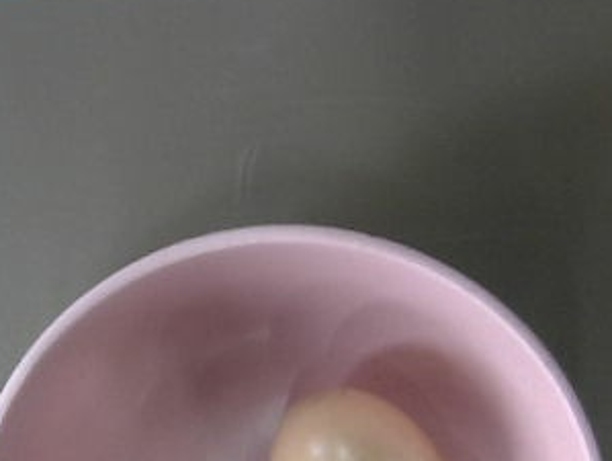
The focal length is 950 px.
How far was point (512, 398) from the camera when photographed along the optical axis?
0.689 feet

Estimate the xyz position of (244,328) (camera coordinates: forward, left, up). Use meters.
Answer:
(0.230, 0.015, -0.024)

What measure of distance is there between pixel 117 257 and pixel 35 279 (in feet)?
0.073

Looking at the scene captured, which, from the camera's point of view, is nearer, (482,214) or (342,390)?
(342,390)

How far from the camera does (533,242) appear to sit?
0.246 metres

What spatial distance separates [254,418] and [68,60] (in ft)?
0.336

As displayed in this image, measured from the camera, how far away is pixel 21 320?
0.796 ft

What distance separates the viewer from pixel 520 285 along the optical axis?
0.247 meters

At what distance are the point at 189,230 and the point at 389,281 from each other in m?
0.063

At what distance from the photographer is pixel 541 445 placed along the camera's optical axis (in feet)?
0.684

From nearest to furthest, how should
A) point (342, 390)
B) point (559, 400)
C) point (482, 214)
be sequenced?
point (559, 400) < point (342, 390) < point (482, 214)

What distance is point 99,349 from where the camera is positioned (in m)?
0.204

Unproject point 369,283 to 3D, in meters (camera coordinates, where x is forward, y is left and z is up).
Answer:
(0.207, -0.014, -0.012)

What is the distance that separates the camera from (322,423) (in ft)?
0.715

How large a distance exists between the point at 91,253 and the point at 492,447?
111 millimetres

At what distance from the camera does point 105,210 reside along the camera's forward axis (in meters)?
0.242

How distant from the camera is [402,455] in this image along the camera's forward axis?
0.214m

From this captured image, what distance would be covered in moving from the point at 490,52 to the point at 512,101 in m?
0.013

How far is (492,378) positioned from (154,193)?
9.6cm

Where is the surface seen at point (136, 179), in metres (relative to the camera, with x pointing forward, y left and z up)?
(0.242, 0.044, 0.013)

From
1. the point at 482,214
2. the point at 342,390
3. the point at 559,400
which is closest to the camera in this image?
the point at 559,400

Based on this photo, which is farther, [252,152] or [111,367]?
[252,152]
